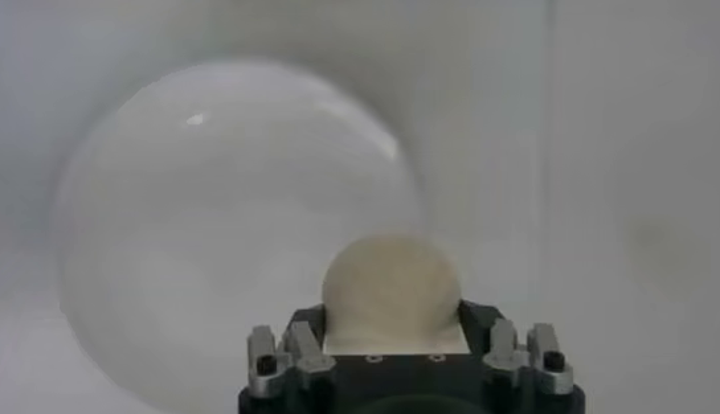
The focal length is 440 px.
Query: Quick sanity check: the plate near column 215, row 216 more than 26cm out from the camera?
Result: yes
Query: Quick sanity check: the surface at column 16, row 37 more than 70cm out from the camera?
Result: no
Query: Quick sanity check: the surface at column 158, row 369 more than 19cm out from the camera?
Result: yes
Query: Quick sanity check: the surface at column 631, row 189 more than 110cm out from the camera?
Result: no
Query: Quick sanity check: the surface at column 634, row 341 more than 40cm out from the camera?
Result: yes
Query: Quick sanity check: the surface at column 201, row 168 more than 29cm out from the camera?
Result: yes
